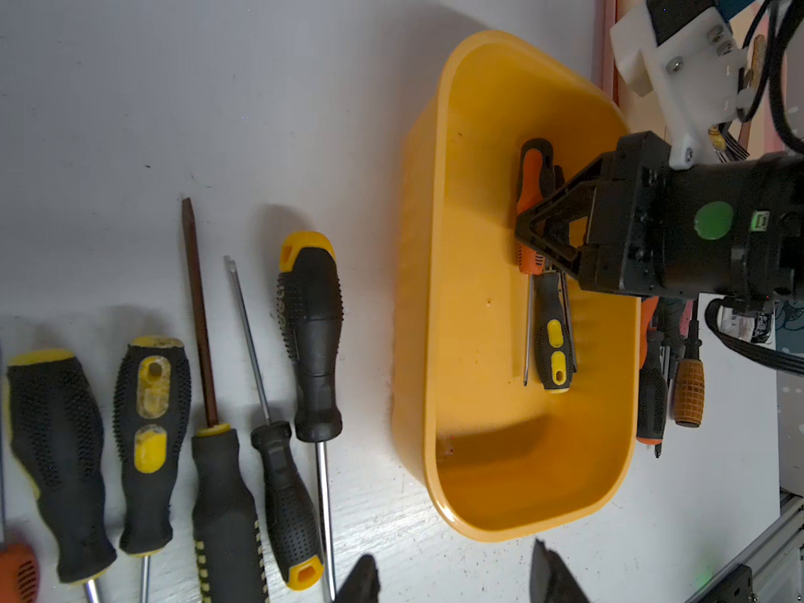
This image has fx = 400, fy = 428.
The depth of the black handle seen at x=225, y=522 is 6.6 inches.
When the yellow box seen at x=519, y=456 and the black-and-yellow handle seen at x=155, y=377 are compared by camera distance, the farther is the yellow box.
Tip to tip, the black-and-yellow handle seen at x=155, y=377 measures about 3.3 inches.
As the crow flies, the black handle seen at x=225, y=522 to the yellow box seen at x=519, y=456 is 7.4 inches.
